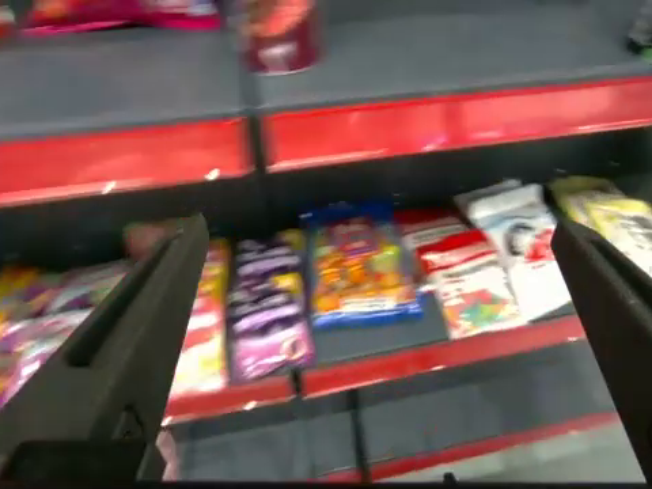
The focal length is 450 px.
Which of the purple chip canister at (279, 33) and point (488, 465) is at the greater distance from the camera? Point (488, 465)
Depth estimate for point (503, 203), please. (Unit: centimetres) About 75.4 cm
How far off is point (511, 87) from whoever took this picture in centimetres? About 32.9 cm
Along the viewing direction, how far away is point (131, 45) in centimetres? About 40.2 cm
